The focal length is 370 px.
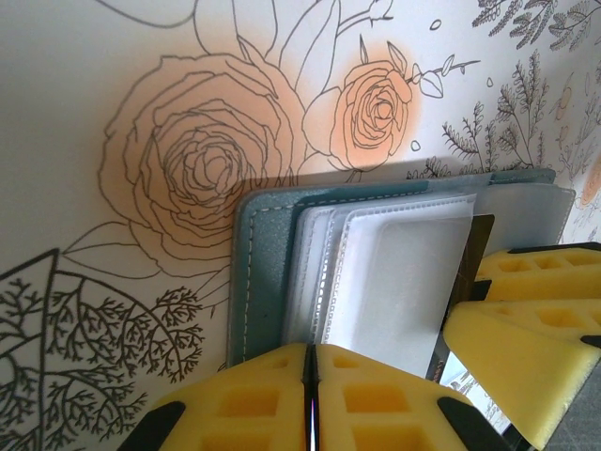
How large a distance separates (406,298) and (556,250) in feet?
0.249

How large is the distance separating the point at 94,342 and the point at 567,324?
0.396 ft

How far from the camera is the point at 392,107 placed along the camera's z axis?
91mm

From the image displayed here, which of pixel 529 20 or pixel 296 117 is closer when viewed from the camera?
pixel 296 117

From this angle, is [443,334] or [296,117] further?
[443,334]

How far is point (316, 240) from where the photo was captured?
0.083 metres

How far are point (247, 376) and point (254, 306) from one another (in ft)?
0.051

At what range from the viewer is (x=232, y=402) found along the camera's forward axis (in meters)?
0.070

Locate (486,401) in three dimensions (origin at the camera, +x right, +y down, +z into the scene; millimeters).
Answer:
(131, 126, 260)

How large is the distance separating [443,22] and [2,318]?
0.361 ft

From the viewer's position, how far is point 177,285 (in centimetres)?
7.1

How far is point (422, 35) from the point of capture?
8.8 centimetres

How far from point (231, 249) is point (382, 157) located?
4.6 cm

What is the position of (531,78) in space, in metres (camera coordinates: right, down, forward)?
(0.082, -0.053, 0.131)

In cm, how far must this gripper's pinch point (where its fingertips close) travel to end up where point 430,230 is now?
4.9

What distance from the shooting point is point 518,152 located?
0.480 feet

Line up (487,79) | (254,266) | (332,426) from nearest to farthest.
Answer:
(332,426) < (254,266) < (487,79)

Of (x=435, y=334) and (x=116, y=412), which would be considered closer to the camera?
(x=116, y=412)

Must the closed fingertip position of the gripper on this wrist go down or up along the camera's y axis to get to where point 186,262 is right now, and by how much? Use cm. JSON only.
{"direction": "up", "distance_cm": 2.7}

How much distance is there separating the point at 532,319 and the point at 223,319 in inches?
3.51

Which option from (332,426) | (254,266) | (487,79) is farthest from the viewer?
(487,79)

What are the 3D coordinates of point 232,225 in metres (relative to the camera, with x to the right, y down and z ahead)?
(-0.014, 0.000, 0.074)

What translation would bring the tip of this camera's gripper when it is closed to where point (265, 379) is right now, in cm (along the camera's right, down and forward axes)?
(-0.9, -0.4, -2.2)

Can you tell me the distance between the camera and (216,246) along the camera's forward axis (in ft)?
0.240

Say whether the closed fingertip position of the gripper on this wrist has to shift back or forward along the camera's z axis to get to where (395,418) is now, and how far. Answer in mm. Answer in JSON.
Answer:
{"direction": "back", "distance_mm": 35}

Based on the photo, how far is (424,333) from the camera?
0.409 feet

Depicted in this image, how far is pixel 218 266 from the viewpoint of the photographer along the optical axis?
0.075m
